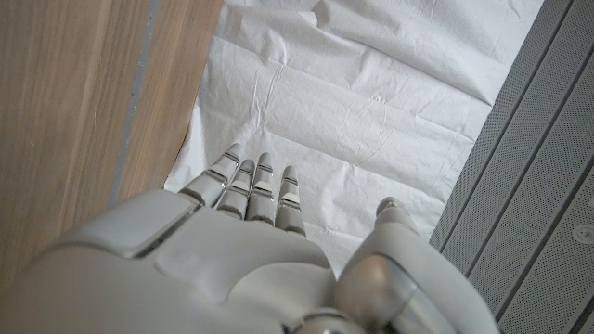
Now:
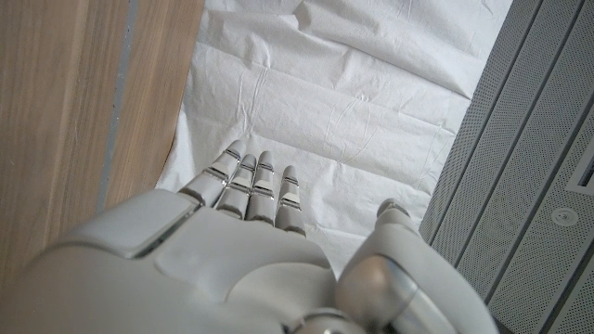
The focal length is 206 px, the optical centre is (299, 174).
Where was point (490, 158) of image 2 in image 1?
[507, 168]
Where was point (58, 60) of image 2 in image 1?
[81, 43]
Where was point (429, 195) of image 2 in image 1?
[443, 203]
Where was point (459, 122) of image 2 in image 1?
[479, 128]
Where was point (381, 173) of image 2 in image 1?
[395, 178]
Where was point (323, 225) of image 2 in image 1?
[332, 228]
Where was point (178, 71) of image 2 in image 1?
[195, 64]
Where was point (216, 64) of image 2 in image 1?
[233, 59]
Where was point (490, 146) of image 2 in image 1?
[507, 156]
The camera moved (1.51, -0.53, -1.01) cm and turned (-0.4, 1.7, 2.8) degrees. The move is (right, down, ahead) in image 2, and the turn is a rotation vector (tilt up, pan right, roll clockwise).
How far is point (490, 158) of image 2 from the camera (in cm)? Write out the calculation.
Same point in image 1: (507, 168)
Lens distortion: small
Corrected for the turn = (507, 168) rotated by (0.4, -1.7, -2.8) degrees = (495, 157)
Parallax in x = 495 - 490 = 5 px, too small to triangulate
Depth ≈ 119.2 cm
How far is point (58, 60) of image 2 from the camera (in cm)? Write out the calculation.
Same point in image 1: (81, 43)
Lens distortion: small, but non-square pixels can throw off triangulation
Depth ≈ 20.8 cm
